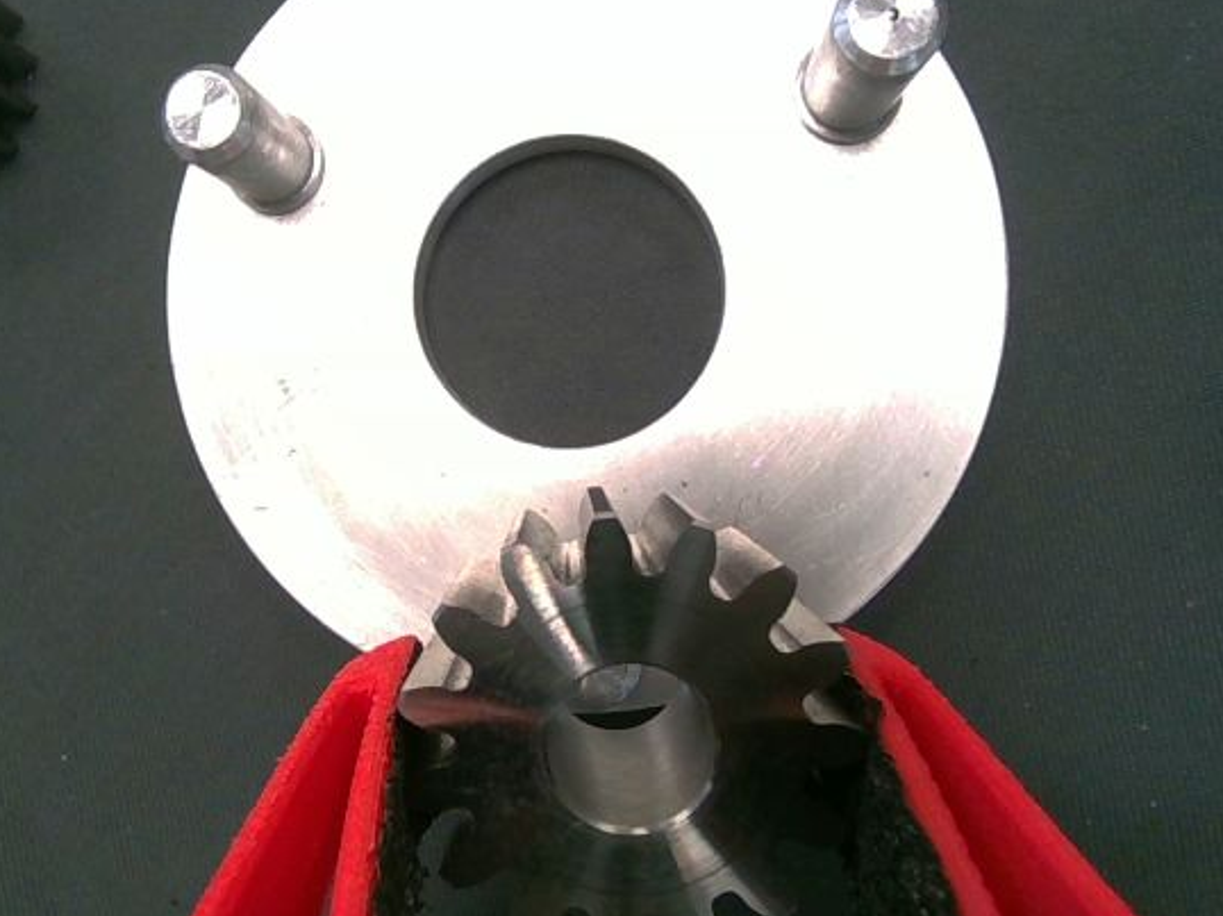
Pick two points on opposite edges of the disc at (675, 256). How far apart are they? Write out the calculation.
True size ~ 13.5 cm
Edge pixels: (167, 286), (1002, 238)
Size in pixels = sqrt((1002 - 167)**2 + (286 - 238)**2) = 836 px
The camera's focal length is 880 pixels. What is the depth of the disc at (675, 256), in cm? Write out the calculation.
Distance = focal length * true size / size in pixels = 880 * 13.5 / 836 = 14.2 cm
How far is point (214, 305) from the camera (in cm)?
14.6
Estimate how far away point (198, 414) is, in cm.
14.7
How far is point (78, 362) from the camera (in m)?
0.156
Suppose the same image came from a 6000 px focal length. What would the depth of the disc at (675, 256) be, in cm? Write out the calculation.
Distance = focal length * true size / size in pixels = 6000 * 13.5 / 836 = 96.9 cm
